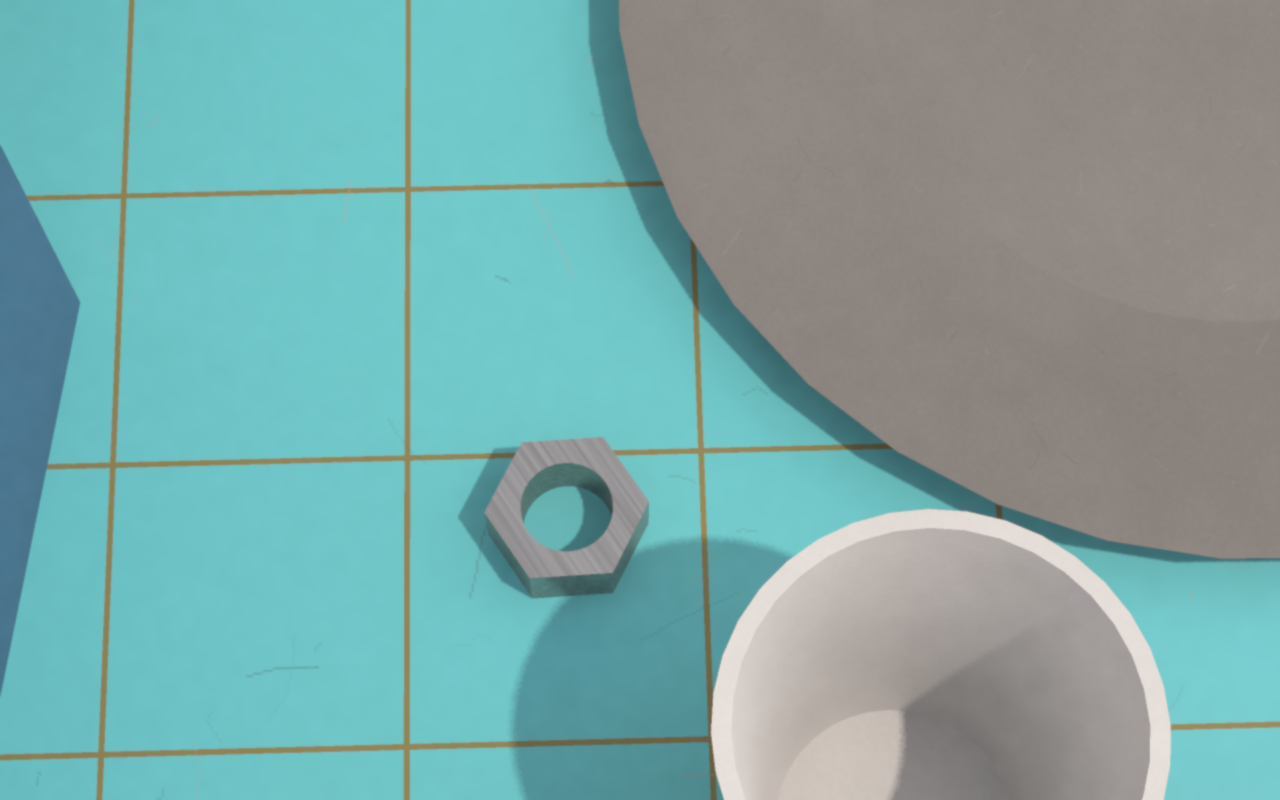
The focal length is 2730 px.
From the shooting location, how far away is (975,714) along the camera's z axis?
477 millimetres

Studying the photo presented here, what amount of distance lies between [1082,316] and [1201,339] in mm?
23

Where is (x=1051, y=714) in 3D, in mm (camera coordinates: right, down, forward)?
(68, 52, 451)

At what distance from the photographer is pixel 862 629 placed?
1.481 ft

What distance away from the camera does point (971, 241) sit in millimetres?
517

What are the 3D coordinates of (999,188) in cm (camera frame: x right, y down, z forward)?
(6.9, -4.0, 52.2)

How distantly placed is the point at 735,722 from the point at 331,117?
174 millimetres

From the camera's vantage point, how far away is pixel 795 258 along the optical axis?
1.666 ft

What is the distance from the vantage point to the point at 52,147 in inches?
20.84

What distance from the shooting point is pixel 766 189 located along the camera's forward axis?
0.513m

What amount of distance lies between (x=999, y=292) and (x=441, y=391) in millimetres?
106

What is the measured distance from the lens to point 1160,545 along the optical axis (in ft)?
1.598

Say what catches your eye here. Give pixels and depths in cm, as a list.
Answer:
- nut (551, 473): 49.7 cm

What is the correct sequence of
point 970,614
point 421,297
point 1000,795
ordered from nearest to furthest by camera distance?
point 970,614 < point 1000,795 < point 421,297

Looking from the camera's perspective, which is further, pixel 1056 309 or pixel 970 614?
pixel 1056 309

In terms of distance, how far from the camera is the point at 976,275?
0.513 metres

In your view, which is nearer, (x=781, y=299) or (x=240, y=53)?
(x=781, y=299)

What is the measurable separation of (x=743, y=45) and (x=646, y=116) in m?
0.025
